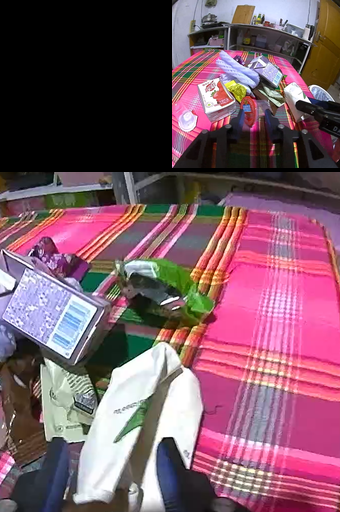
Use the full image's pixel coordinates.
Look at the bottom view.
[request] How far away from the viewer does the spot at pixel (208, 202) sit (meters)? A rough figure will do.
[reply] 1.19 meters.
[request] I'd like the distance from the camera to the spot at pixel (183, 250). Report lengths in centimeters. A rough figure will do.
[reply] The spot at pixel (183, 250) sits about 31 centimeters away.
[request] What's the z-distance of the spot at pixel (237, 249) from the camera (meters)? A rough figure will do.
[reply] About 0.30 meters.
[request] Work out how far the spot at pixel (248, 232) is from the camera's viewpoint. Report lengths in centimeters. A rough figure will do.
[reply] Roughly 34 centimeters from the viewpoint.
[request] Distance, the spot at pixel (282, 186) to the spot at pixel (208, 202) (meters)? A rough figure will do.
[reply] Approximately 0.33 meters.
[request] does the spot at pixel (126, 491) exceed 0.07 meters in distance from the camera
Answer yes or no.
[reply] yes
